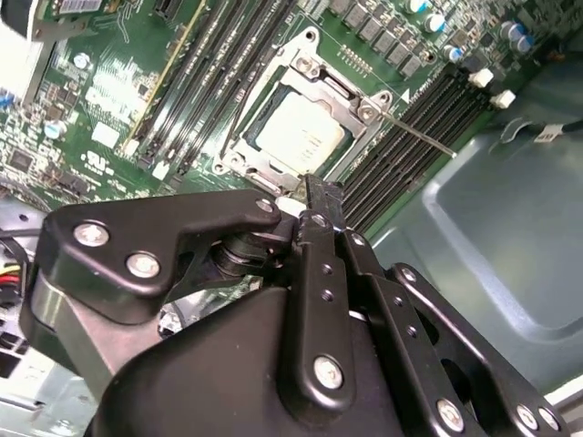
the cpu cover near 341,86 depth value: 8.0in
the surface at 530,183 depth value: 7.2in
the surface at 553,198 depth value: 6.6in
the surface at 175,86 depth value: 7.9in
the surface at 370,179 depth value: 9.4in
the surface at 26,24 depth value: 4.9in
